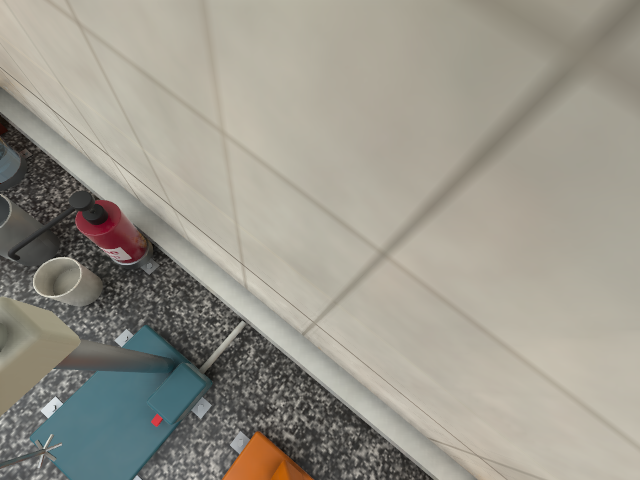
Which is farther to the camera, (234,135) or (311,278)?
(311,278)

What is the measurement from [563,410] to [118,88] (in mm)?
451

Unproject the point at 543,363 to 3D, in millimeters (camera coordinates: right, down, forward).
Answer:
(137, 76, 192)

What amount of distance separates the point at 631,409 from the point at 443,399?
215 millimetres

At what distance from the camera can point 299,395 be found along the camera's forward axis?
0.634 metres

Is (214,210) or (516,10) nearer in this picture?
(516,10)

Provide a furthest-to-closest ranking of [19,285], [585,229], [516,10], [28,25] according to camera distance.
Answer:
[19,285] → [28,25] → [585,229] → [516,10]

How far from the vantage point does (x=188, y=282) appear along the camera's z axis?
2.245 ft

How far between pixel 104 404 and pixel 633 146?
736 mm

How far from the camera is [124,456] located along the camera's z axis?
53.3cm

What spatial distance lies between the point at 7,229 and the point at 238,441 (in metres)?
0.547

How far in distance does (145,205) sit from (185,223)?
191mm

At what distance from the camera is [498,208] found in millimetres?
132

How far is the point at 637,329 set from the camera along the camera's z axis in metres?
0.133

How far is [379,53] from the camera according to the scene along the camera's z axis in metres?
0.116

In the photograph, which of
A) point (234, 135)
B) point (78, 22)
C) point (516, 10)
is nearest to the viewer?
point (516, 10)

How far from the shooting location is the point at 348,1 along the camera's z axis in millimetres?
110

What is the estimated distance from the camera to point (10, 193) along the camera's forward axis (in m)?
0.694

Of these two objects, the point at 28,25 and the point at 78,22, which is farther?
the point at 28,25

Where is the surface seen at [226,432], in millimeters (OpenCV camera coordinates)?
(-175, 361, 588)

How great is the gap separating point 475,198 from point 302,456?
635mm

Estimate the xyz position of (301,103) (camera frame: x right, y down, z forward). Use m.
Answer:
(-0.009, -0.070, 0.160)

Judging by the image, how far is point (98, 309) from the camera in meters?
0.633
